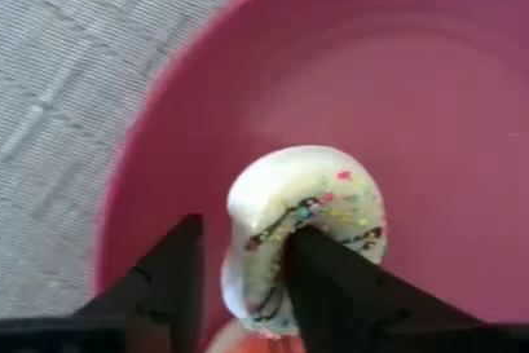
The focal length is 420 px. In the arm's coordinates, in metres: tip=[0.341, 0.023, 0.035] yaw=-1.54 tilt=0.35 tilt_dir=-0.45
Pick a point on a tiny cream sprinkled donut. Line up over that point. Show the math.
Tiny cream sprinkled donut: pixel (307, 185)
Where the gripper would land: (250, 234)
Error right in the image ≈ 0.009 m
Error up in the image ≈ 0.015 m
Image right, in the arm's axes = (cos(yaw), sin(yaw)) = (cos(-1.54), sin(-1.54)) = (0.031, -1.000)
Image up, in the arm's axes = (-sin(yaw), cos(yaw)) = (1.000, 0.031)
Move = error right × image right + error up × image up = 0.009 × (0.031, -1.000) + 0.015 × (1.000, 0.031) = (0.015, -0.009) m
New position = tip + move = (0.341, 0.023) + (0.015, -0.009) = (0.356, 0.014) m
Distance to move = √(0.015² + (-0.009)²) = 0.017 m
Lined up to begin with (within 0.02 m)? 0.017 < 0.02, so yes
